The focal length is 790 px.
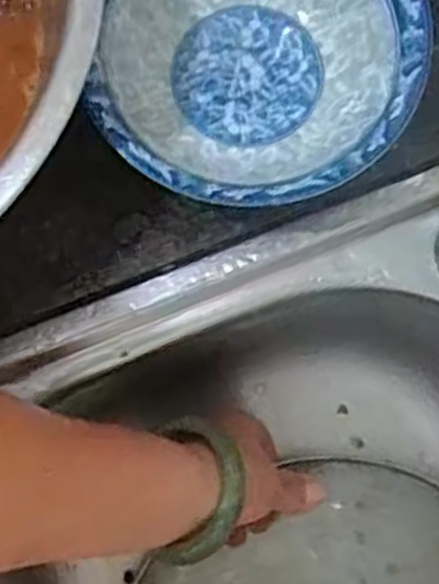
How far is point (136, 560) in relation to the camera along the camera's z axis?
487 mm

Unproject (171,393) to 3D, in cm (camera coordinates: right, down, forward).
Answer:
(-2.9, 6.1, 48.1)

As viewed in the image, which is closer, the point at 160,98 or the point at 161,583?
the point at 160,98

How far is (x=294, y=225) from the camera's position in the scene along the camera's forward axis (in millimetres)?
375

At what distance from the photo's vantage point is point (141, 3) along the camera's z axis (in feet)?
1.198

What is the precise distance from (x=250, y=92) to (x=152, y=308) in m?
0.112

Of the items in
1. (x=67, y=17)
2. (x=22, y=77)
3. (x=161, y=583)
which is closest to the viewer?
(x=67, y=17)

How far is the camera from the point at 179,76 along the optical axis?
0.377m

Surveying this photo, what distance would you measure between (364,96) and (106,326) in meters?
0.158

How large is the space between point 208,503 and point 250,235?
12.7 centimetres

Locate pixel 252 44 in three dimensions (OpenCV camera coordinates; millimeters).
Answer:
(16, -119, 378)

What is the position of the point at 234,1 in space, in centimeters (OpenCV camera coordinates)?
(0.7, -14.2, 38.1)

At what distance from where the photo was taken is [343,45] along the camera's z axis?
370 millimetres

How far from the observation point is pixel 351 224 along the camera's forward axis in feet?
1.229

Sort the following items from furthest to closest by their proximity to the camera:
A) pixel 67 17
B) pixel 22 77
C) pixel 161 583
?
pixel 161 583
pixel 22 77
pixel 67 17

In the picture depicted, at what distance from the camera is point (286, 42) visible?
377 millimetres

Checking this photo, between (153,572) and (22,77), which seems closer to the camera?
(22,77)

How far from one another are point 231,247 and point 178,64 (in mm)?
92

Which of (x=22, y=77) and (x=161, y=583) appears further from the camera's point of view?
(x=161, y=583)

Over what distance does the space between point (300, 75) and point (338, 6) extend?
3.6 centimetres

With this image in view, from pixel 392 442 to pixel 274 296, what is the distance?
17.2cm

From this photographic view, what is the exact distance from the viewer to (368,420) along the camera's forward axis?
0.498 m

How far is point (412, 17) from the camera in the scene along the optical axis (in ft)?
1.099
